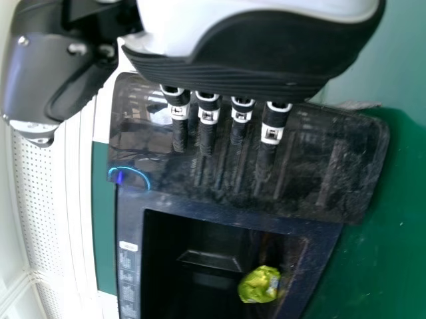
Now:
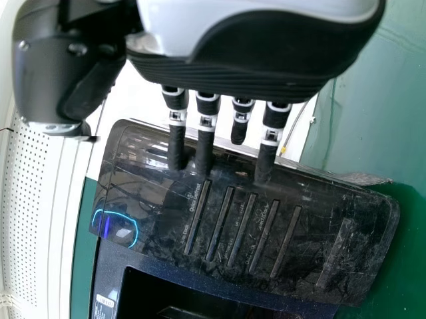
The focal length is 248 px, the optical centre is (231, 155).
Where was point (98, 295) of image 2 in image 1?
[121, 242]
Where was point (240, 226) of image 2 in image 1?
[241, 154]
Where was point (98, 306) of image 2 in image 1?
[123, 253]
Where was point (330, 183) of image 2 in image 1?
[320, 108]
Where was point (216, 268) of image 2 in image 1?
[225, 195]
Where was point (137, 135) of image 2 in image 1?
[136, 84]
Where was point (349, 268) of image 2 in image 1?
[346, 187]
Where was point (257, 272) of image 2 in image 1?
[262, 195]
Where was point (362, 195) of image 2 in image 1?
[351, 118]
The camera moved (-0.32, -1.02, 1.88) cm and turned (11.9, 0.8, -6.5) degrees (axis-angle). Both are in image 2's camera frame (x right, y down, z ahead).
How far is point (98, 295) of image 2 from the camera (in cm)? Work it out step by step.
Match in image 1: (121, 242)
Lens distortion: too large to triangulate
Depth by eye ≈ 20.6 cm
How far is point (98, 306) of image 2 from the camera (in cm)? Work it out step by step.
Match in image 1: (123, 253)
Lens distortion: too large to triangulate
Depth by eye ≈ 20.6 cm
